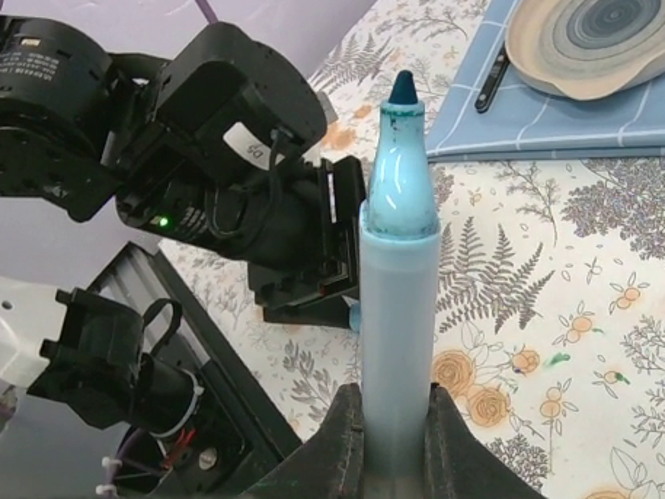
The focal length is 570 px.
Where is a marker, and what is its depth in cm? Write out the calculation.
Pixel: (399, 223)
Edge pixels: (362, 302), (434, 307)
Size in the image = sqrt((434 - 362)^2 + (307 - 302)^2) = 72 px
True size ≈ 1.3 cm
Distance = focal length * true size / size in the image = 570 * 1.3 / 72 = 10.3 cm
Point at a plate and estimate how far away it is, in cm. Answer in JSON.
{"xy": [590, 34], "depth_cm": 48.1}
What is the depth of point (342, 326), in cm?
46.6
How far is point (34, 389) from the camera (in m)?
0.41
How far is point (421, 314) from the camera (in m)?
0.10
